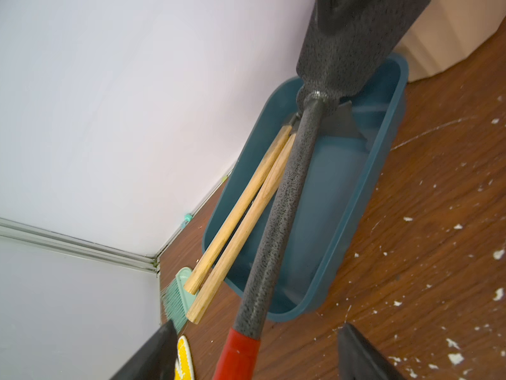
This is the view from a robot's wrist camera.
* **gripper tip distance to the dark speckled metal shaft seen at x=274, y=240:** 83mm
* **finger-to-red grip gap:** 59mm
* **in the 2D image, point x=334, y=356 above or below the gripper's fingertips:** below
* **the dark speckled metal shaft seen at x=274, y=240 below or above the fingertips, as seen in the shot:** above
